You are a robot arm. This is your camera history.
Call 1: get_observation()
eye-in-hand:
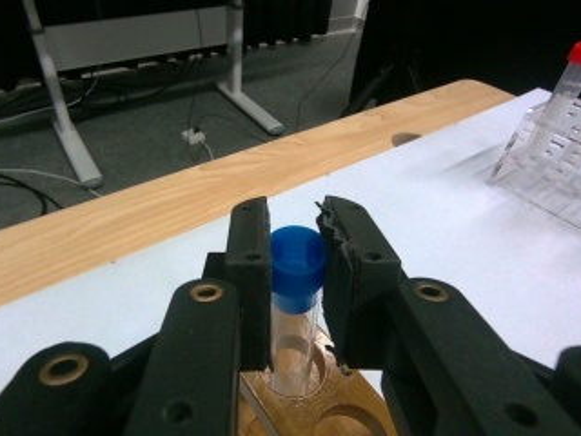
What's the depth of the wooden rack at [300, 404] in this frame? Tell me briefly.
Roughly 12.0 centimetres.
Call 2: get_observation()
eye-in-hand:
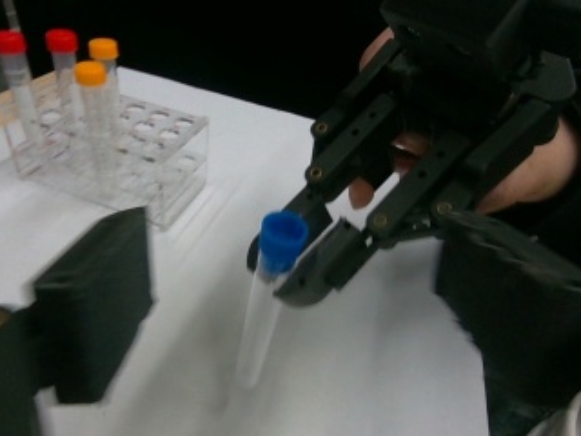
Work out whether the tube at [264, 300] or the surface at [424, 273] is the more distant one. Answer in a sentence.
The more distant is the surface at [424, 273].
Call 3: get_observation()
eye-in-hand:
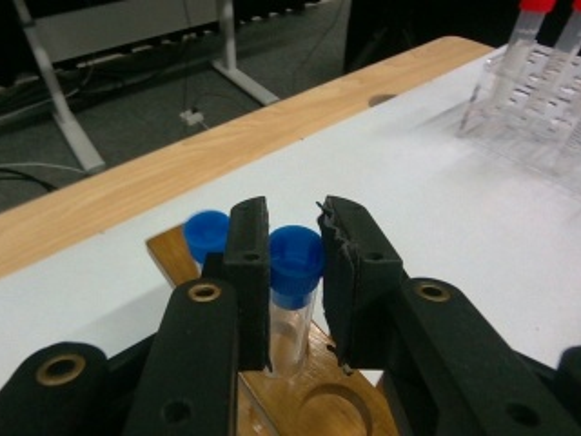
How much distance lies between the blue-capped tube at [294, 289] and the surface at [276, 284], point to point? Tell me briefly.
0.4 centimetres
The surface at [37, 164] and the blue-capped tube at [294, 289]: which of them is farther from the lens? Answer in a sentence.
The more distant is the surface at [37, 164].
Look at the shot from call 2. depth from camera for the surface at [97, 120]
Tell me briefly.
Depth: 29.7 centimetres.
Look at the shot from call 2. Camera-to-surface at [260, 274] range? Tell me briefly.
Close to 15.7 centimetres.
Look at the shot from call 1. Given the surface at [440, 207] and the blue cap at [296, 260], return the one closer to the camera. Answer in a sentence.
The blue cap at [296, 260] sits closer.
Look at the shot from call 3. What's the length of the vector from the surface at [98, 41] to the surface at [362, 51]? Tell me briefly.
About 98.9 centimetres apart.
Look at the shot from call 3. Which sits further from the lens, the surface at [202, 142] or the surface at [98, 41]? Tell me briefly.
Looks like the surface at [98, 41].
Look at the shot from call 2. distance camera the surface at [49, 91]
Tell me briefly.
Estimated at 33.2 centimetres.
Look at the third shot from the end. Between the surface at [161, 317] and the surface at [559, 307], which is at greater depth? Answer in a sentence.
The surface at [559, 307] lies farther out.
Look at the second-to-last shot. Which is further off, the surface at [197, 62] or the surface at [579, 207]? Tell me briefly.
the surface at [197, 62]
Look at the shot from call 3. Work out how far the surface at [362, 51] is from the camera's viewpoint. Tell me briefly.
Around 150.6 centimetres.
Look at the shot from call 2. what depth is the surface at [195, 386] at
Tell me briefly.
23.4 centimetres.
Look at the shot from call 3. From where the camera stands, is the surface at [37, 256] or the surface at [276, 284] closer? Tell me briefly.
Should be the surface at [276, 284].
